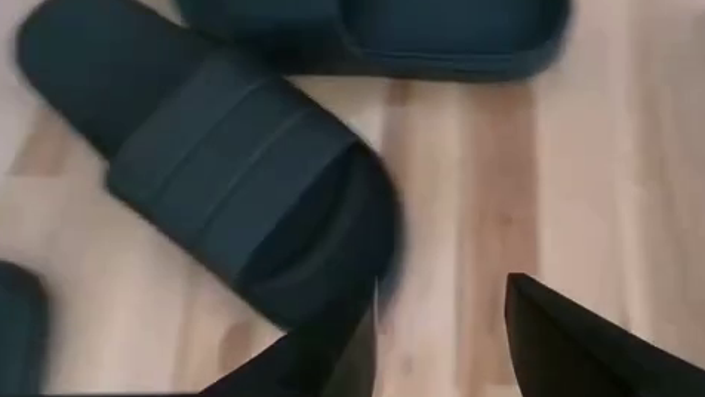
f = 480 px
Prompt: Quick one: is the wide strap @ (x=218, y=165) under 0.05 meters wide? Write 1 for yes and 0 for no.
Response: 0

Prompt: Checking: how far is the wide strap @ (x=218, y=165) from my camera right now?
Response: About 0.20 meters from the camera.

